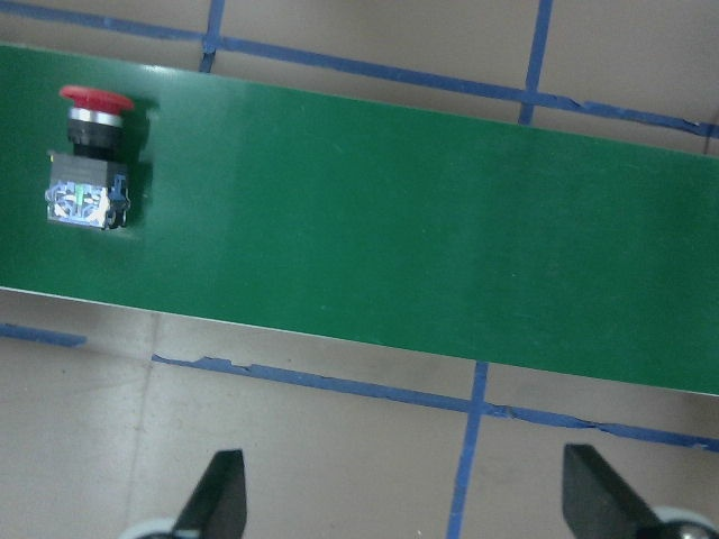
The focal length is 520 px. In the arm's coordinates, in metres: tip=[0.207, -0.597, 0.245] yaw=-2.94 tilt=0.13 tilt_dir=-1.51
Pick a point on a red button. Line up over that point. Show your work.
Red button: at (88, 98)
Where the gripper would land: (373, 350)
Gap right in the picture: about -0.168 m
Gap up in the picture: about 0.166 m
Picture right, in the arm's axes = (cos(yaw), sin(yaw)) = (cos(-2.94), sin(-2.94)) = (-0.980, -0.200)
Picture up, in the arm's axes = (-sin(yaw), cos(yaw)) = (0.200, -0.980)
Move = gap right * picture right + gap up * picture up = -0.168 * (-0.980, -0.200) + 0.166 * (0.200, -0.980) = (0.198, -0.129) m
New position = tip + move = (0.207, -0.597) + (0.198, -0.129) = (0.405, -0.726) m
Length of the move = sqrt(0.198^2 + (-0.129)^2) = 0.236 m
Lined up before the move (within 0.02 m)? 0.236 >= 0.02, so no
